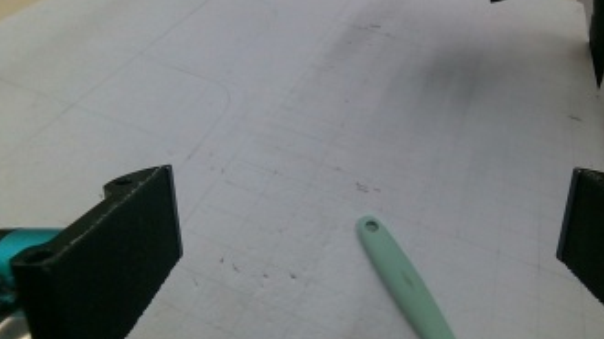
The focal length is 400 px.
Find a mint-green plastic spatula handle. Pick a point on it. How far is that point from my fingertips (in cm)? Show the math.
Where the fingertips would meet: pixel (363, 186), depth ≈ 11.4 cm
Mint-green plastic spatula handle: pixel (401, 277), depth ≈ 21.1 cm
Ahead = object depth − fingertip depth = 21.1 − 11.4 = 9.7 cm
Right of the fingertips ≈ 2.9 cm
Down from the fingertips ≈ 5.5 cm
Distance = √(ahead² + right² + down²) = √(9.7² + 2.9² + 5.5²) = 11.5 cm
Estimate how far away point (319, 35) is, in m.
0.370
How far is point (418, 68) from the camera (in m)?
0.349
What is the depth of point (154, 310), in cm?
19.3
